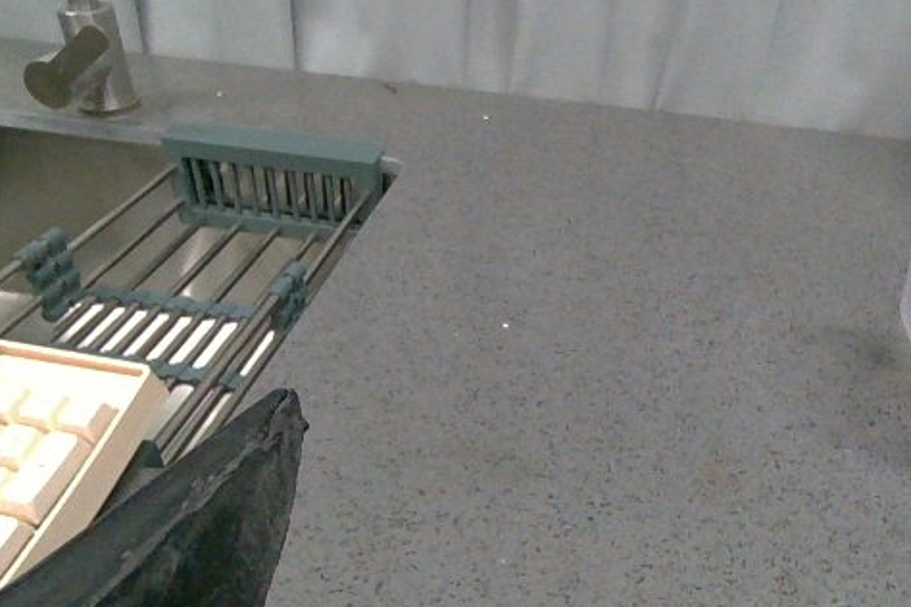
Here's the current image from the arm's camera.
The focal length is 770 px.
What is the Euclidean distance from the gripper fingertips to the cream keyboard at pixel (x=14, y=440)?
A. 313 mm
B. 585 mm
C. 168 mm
A
